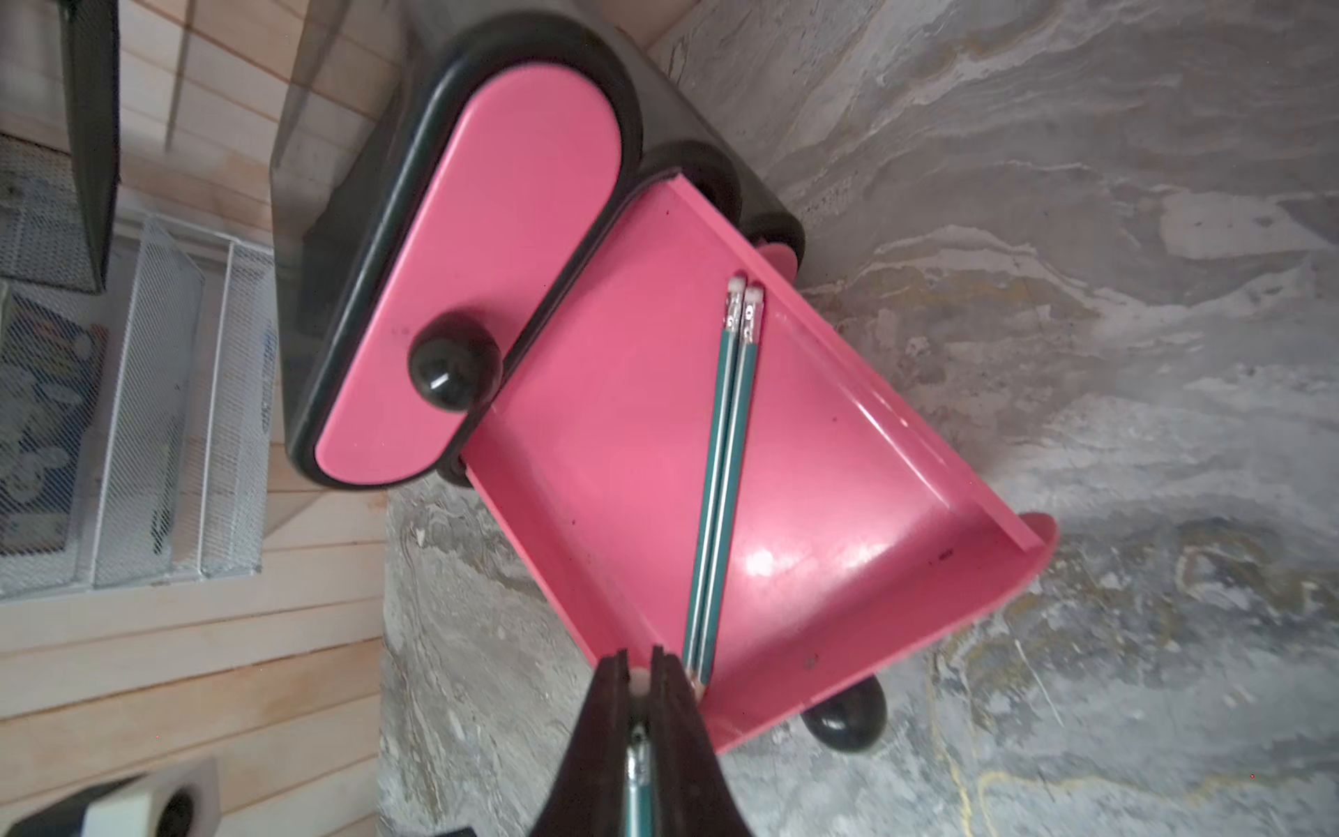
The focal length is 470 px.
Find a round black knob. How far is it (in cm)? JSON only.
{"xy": [843, 713], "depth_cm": 16.2}
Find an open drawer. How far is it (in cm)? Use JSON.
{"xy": [835, 472], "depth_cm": 17.7}
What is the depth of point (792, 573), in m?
0.19
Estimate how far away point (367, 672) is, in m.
0.61
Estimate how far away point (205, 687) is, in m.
0.50
